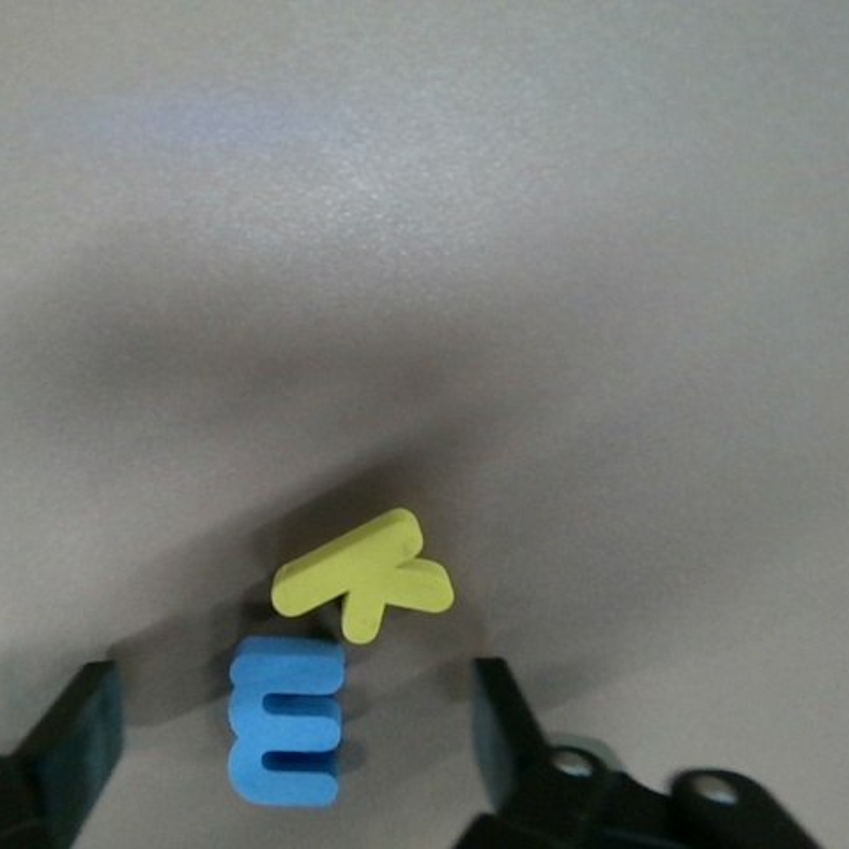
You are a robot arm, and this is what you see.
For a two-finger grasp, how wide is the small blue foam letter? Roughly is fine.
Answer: 2 centimeters
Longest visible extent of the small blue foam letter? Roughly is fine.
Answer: 4 centimeters
